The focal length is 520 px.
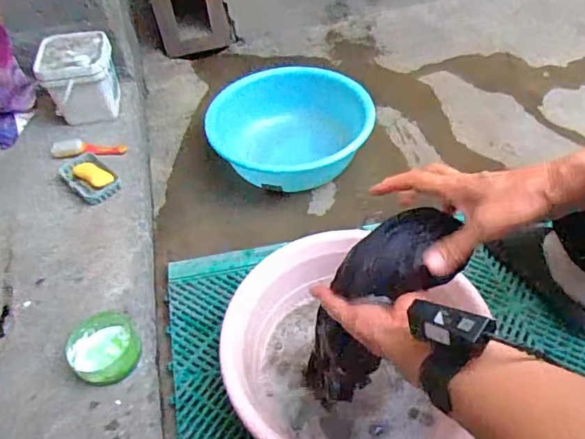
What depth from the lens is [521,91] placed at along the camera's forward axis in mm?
1362

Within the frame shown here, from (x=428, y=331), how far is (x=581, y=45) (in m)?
1.380

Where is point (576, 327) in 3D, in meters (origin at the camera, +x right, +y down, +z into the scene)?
(0.467, 0.178, 0.850)

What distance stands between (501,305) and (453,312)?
0.547 metres

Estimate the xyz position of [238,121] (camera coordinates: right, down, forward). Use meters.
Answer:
(-0.129, -0.234, 1.239)

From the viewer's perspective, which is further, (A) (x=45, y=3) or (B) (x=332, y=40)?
(B) (x=332, y=40)

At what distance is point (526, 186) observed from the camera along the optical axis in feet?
1.573

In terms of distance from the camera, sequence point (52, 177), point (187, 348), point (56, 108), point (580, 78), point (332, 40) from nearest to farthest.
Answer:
point (187, 348)
point (52, 177)
point (56, 108)
point (580, 78)
point (332, 40)

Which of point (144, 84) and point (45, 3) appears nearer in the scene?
point (45, 3)

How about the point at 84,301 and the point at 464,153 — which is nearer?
the point at 84,301

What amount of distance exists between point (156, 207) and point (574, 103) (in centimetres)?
105.6

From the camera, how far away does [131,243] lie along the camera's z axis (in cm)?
99.1

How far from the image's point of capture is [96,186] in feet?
3.498

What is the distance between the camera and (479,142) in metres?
1.231

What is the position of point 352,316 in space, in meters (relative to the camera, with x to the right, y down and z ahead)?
(0.065, 0.105, 0.559)

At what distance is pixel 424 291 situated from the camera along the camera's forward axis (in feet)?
1.801

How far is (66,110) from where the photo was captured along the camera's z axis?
47.27 inches

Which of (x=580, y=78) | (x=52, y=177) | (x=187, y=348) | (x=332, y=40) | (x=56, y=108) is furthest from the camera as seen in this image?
(x=332, y=40)

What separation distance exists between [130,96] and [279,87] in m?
0.378

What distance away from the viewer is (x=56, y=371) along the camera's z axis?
0.817 metres

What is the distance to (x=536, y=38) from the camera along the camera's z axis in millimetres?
1504

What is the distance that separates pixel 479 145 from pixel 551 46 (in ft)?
1.653

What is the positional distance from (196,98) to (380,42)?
1.905ft
